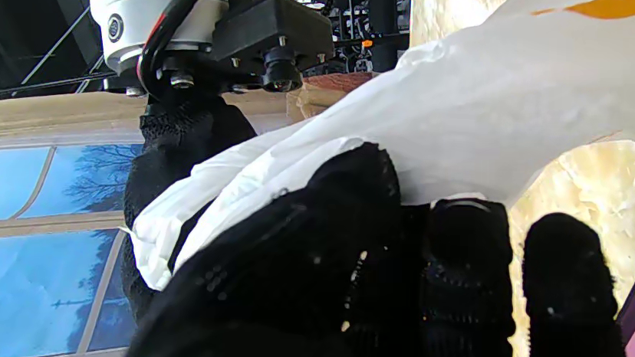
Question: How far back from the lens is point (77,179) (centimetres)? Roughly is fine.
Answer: 86 cm

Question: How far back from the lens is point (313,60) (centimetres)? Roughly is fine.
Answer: 20 cm

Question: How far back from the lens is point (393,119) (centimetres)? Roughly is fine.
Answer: 12 cm

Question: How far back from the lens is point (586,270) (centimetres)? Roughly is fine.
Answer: 10 cm

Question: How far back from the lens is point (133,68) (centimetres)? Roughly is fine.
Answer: 21 cm

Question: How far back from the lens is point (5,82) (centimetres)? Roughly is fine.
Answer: 367 cm

